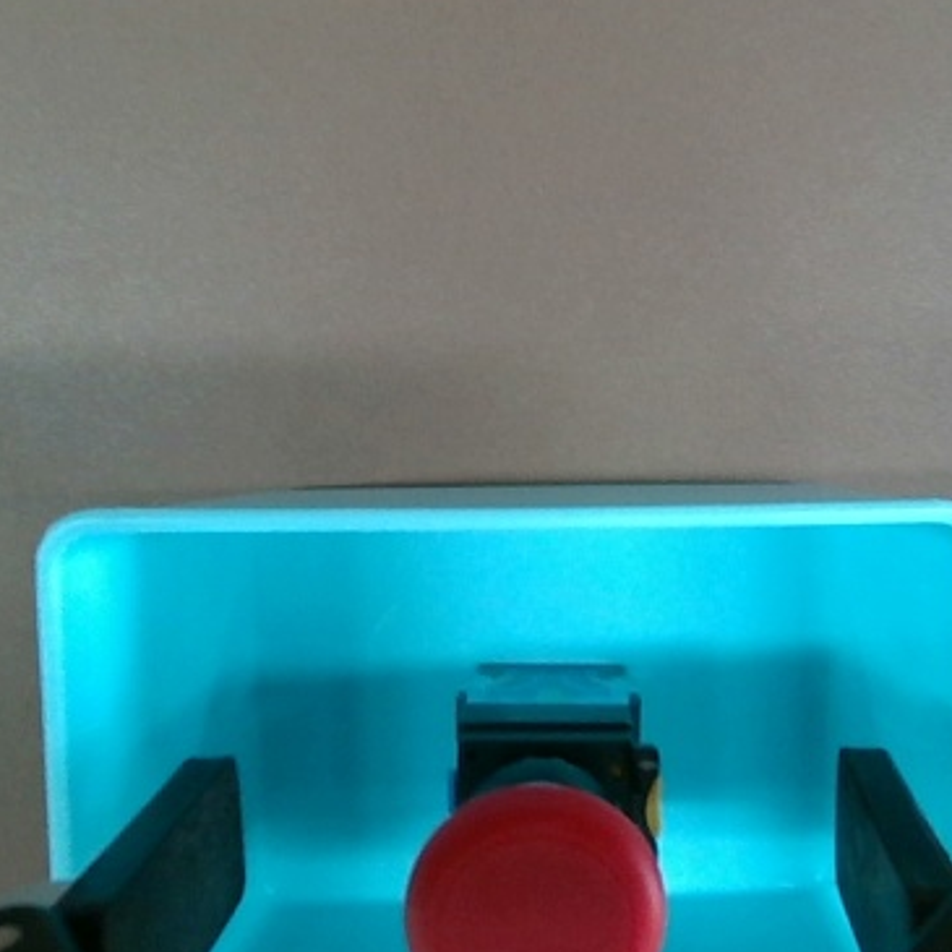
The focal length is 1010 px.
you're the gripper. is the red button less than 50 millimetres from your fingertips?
yes

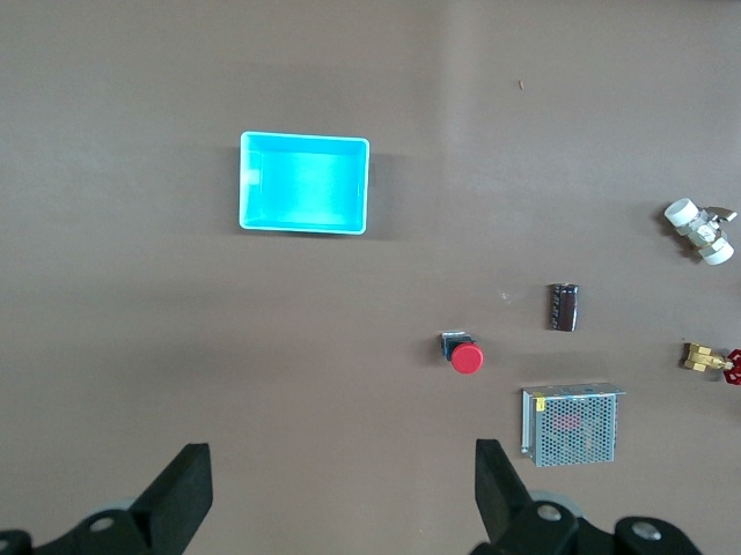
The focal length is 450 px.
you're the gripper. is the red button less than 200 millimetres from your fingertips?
no

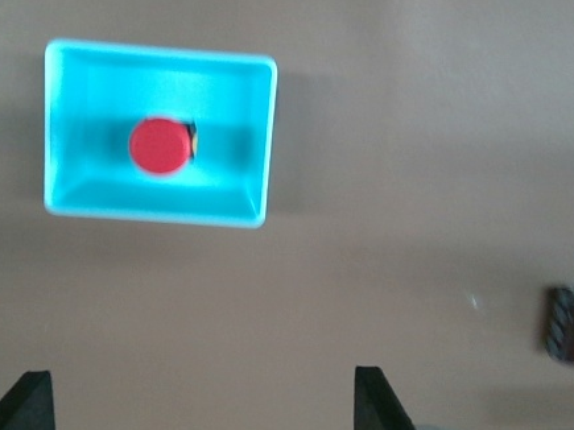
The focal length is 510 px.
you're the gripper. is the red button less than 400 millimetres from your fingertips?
yes

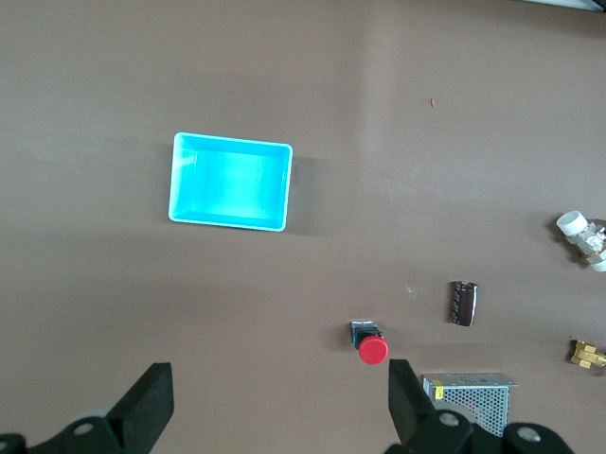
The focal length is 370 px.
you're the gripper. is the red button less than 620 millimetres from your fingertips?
yes

